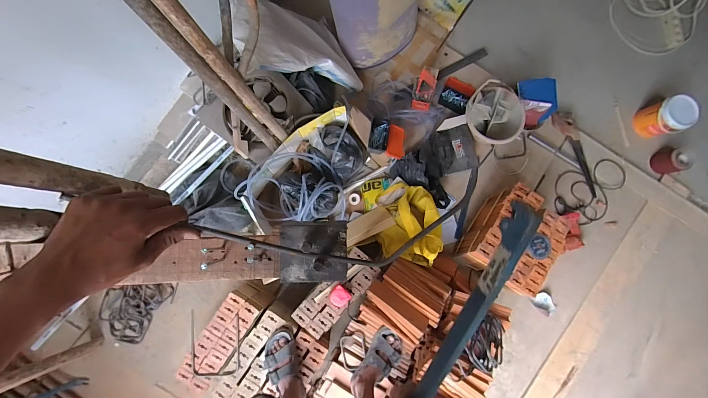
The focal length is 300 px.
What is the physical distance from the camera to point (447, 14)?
1497mm

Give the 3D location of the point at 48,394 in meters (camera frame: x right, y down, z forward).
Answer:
(-1.218, 0.780, 1.188)

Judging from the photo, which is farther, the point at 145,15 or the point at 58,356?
the point at 58,356

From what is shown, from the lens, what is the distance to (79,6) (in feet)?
2.582

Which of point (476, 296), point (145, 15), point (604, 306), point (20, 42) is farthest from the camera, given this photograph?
point (604, 306)

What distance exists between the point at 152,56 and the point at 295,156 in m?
0.599

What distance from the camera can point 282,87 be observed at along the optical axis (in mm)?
1270

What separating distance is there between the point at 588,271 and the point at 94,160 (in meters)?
2.119

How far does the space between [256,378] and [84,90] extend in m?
1.091

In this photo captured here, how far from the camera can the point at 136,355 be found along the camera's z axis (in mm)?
1248

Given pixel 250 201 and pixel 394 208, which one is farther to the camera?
pixel 394 208

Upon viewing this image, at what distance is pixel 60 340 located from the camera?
4.066ft

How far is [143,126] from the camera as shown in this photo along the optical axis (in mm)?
1198

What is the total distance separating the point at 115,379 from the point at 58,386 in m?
0.210

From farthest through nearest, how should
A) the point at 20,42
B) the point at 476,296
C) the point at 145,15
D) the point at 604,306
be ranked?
1. the point at 604,306
2. the point at 20,42
3. the point at 145,15
4. the point at 476,296

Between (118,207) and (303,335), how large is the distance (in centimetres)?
93.7

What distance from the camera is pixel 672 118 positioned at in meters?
1.336

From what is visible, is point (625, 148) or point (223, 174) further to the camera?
point (625, 148)

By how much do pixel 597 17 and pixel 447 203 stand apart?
1.266m

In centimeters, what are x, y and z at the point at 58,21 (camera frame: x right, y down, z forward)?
(-76.2, -45.9, 76.9)

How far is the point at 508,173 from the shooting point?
1.430 metres

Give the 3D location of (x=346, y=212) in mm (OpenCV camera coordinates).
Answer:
(-34, 64, 1388)

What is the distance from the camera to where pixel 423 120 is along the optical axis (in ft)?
4.592
